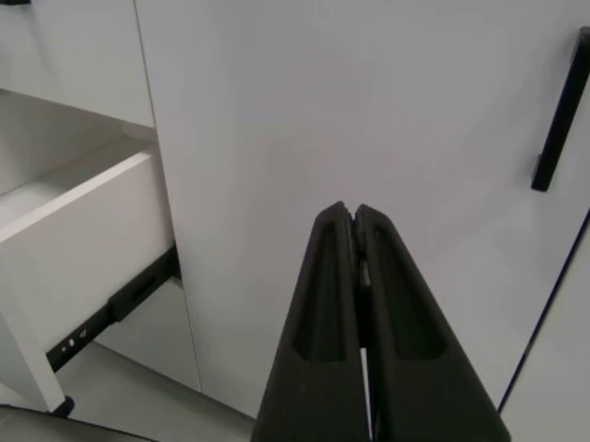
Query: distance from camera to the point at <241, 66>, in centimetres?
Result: About 39.5 cm from the camera.
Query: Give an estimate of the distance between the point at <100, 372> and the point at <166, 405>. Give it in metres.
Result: Estimated: 0.147 m.
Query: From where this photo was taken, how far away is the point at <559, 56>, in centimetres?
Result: That's 28.9 cm.
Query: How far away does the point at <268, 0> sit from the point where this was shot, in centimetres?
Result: Estimated at 35.4 cm.
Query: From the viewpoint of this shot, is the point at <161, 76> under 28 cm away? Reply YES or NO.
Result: NO.
